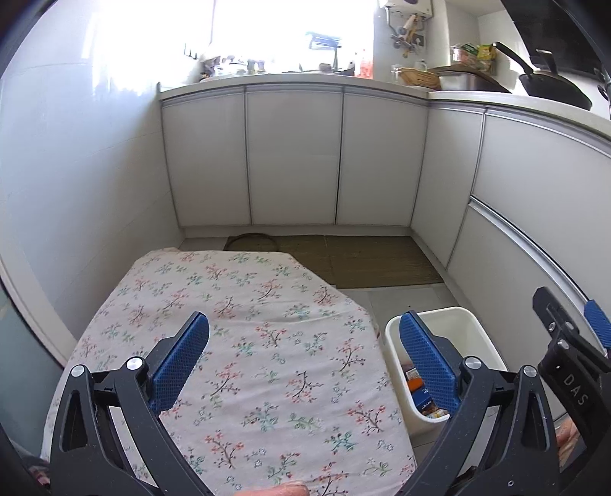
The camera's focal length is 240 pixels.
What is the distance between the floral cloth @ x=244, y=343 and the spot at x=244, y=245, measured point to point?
77.0 cm
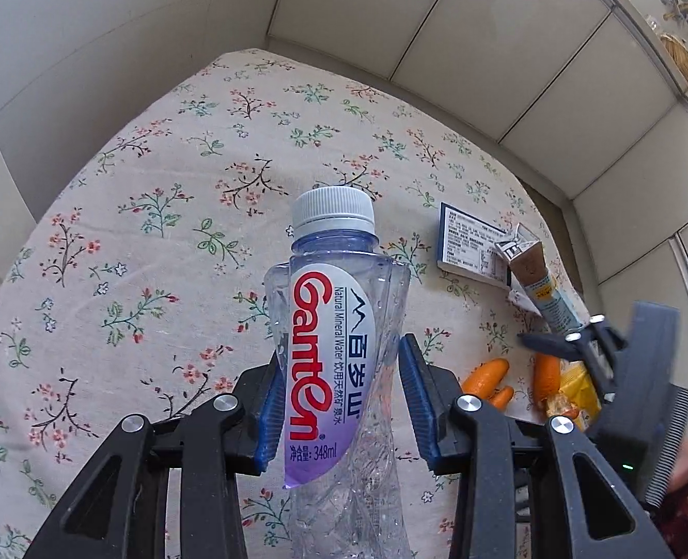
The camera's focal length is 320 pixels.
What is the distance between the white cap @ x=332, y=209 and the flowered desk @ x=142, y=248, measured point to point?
15.0 cm
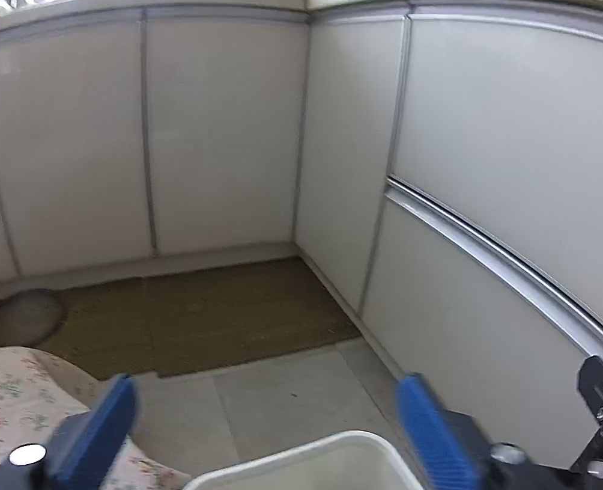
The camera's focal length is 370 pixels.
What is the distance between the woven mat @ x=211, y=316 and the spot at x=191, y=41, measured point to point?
66.0 cm
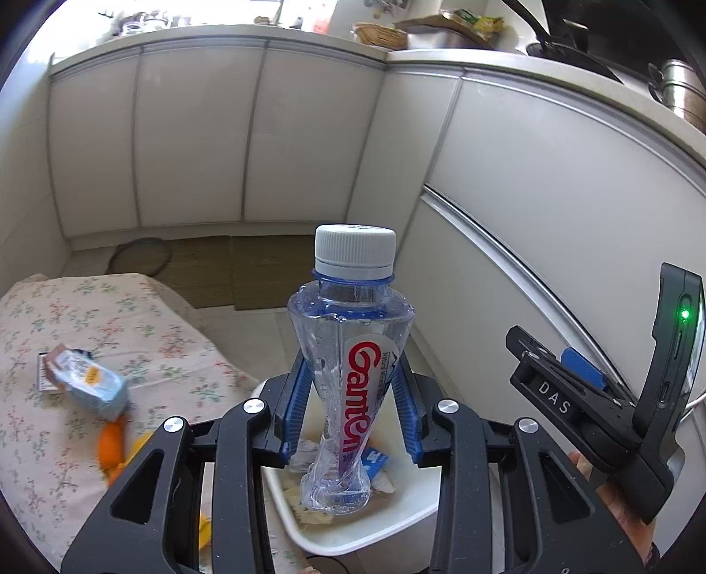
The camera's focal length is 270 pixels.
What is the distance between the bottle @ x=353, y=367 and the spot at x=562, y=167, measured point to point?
44.1 cm
